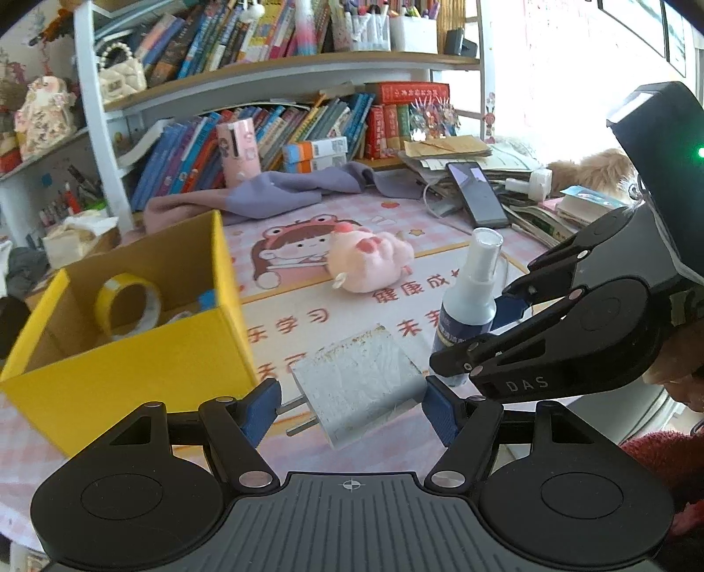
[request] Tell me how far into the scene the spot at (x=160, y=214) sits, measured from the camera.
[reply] 557 millimeters
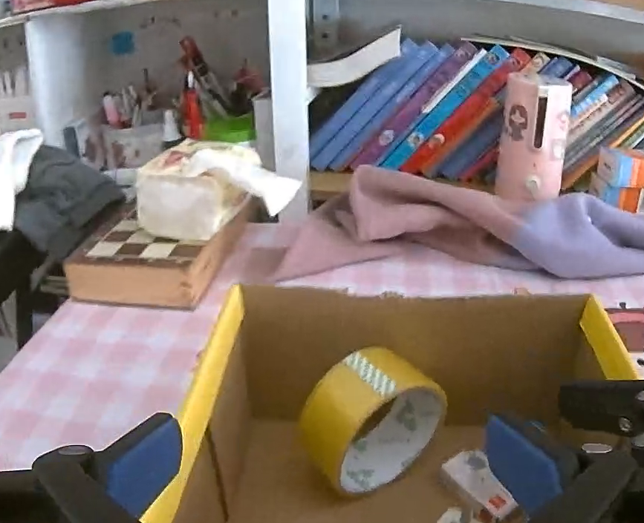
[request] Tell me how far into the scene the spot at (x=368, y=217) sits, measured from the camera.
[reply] 589 millimeters
